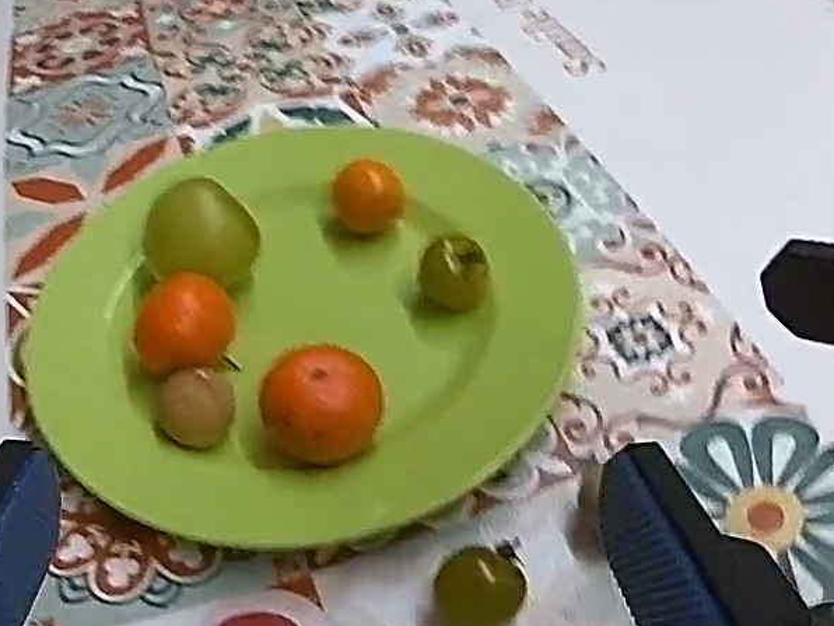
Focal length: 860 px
Estimate the distance between the camera and the green plate seen at 475,378.
A) 30.3 centimetres
B) 49.2 centimetres
=> A
How wide does the green plate seen at 475,378 measure?
A) 21.3 centimetres
B) 41.5 centimetres
=> A
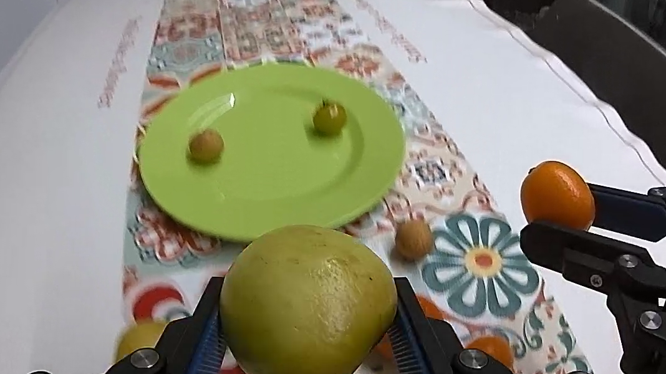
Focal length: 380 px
Estimate the distance between the camera and the small brown fruit seen at 414,239.
A) 11.5 centimetres
B) 23.8 centimetres
=> B
How wide does the small brown fruit seen at 414,239 measure?
A) 2.5 centimetres
B) 1.3 centimetres
=> A
